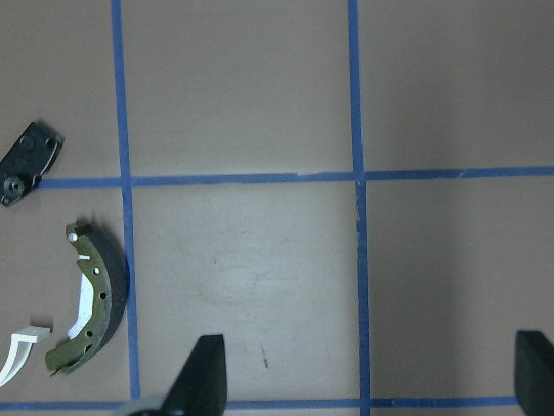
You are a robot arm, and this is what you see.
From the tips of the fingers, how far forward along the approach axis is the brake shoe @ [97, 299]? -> about 11.8 inches
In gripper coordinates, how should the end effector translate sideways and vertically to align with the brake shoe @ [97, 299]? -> 9.7 inches left / 4.1 inches down
